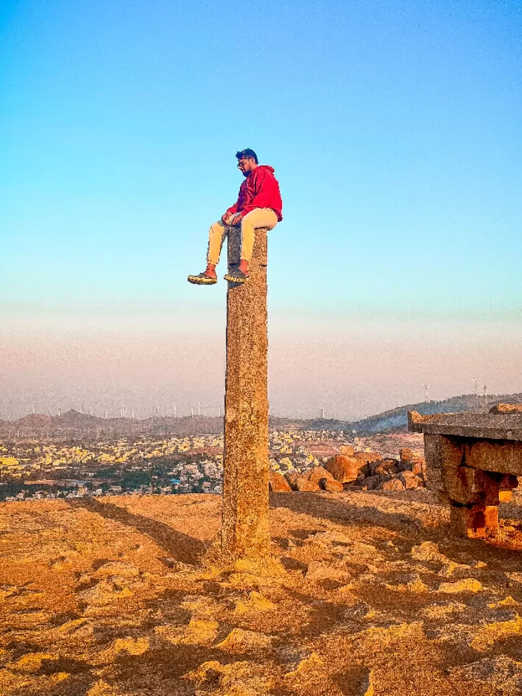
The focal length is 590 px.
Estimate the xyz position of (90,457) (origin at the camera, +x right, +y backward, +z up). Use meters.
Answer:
(-7.01, -25.00, -4.47)

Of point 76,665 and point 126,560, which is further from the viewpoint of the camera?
point 126,560

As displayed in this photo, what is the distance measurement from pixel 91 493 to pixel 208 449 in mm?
13422

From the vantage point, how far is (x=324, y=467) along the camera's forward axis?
1422cm

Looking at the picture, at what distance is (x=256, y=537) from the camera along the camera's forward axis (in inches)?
256

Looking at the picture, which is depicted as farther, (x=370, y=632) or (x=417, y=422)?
(x=417, y=422)

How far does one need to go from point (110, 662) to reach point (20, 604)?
1648 millimetres

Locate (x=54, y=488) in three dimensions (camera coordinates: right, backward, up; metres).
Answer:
(-5.42, -16.09, -3.67)

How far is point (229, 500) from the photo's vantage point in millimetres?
6496

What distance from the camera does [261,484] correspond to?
655 centimetres

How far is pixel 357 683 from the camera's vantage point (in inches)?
146

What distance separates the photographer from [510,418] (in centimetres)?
689

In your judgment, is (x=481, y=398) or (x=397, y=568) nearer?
(x=397, y=568)

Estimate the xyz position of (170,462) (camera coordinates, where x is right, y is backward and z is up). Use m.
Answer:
(-3.24, -21.71, -4.09)

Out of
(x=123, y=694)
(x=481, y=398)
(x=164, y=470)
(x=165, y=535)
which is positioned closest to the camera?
(x=123, y=694)

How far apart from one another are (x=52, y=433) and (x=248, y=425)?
123 ft

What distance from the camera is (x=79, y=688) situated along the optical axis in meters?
3.68

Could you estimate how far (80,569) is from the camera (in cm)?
645

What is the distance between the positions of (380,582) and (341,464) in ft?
24.4

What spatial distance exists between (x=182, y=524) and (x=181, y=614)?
3.73 metres

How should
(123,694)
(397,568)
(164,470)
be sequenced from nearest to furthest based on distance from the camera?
(123,694)
(397,568)
(164,470)

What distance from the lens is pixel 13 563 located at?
262 inches

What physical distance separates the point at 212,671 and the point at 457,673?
1520mm
